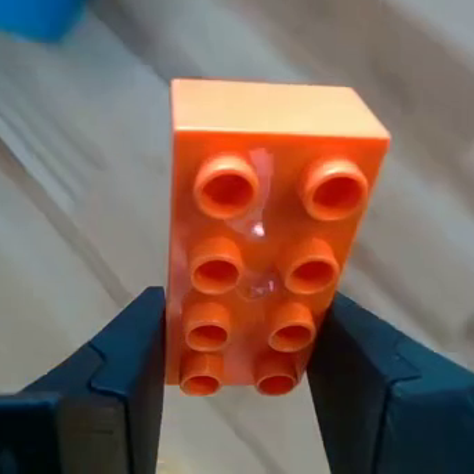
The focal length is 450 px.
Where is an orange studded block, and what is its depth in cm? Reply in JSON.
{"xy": [282, 144], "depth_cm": 6.6}
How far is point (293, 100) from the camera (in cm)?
7.4
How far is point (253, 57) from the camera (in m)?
0.204
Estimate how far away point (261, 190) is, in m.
0.070
